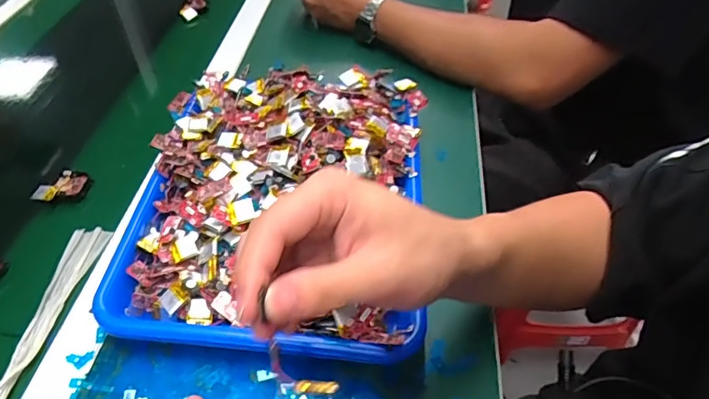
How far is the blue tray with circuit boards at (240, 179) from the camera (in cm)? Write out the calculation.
Endpoints: (93, 312), (425, 312)
True size ~ 30.6 cm
Size in the image = 425 - 93 = 332 px
Focal length ~ 490 px
Depth = focal length * true size / size in the image = 490 * 30.6 / 332 = 45.2 cm
